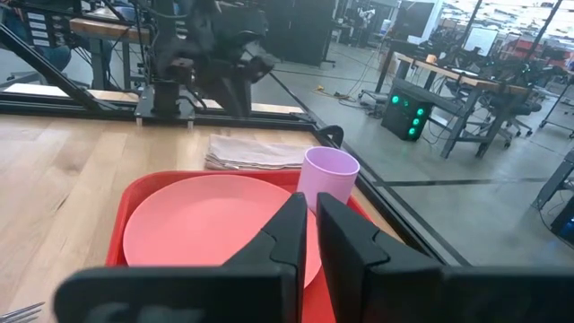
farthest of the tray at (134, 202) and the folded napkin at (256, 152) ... the folded napkin
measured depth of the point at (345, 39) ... 517.6 centimeters
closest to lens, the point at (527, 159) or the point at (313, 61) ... the point at (527, 159)
